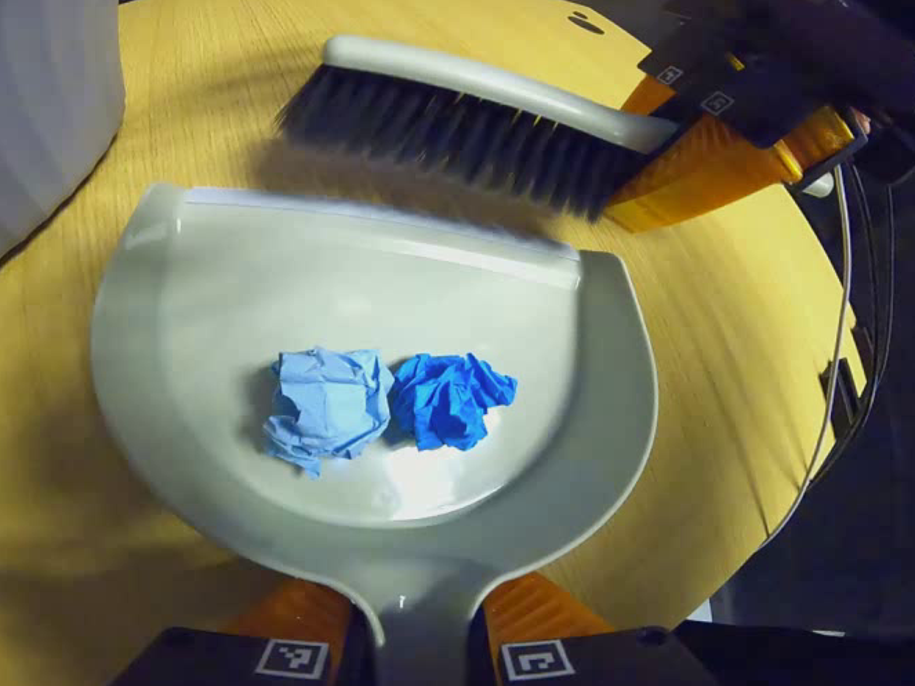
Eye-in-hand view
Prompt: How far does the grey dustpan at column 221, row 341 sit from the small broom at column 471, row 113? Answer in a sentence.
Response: As the crow flies, the small broom to the grey dustpan is 12.7 centimeters.

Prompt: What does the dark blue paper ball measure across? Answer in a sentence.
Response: Edge to edge, the dark blue paper ball spans 4.2 centimeters.

